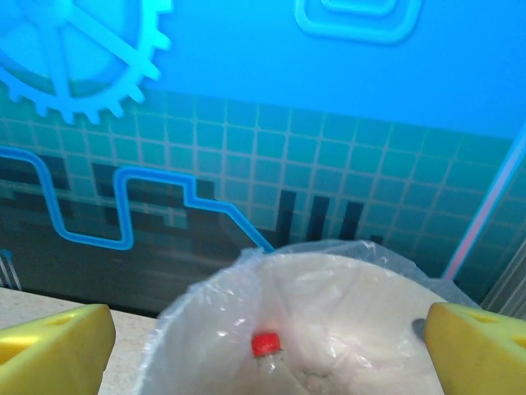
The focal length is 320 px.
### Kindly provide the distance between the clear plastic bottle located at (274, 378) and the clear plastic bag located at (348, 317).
9.7 cm

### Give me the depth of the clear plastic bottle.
32.5 cm

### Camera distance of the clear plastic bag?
32.8 cm

